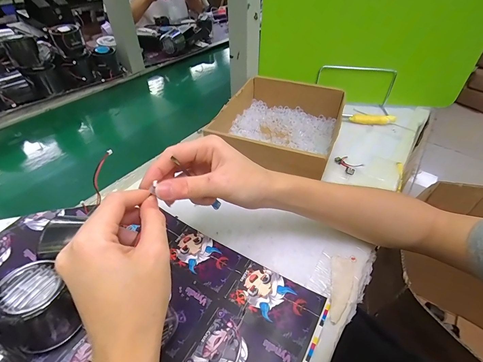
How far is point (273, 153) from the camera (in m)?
0.399
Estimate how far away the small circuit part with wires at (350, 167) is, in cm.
41.5
